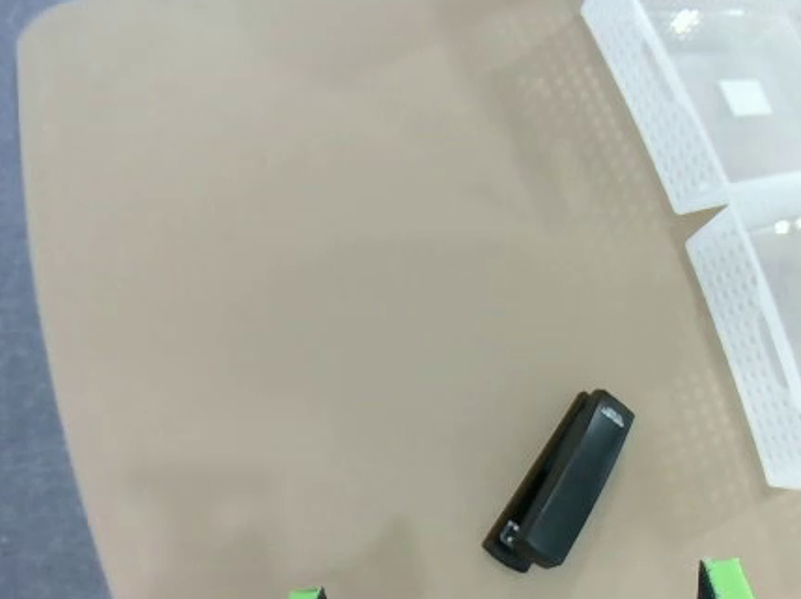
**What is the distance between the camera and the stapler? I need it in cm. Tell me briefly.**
37.7 cm or so.

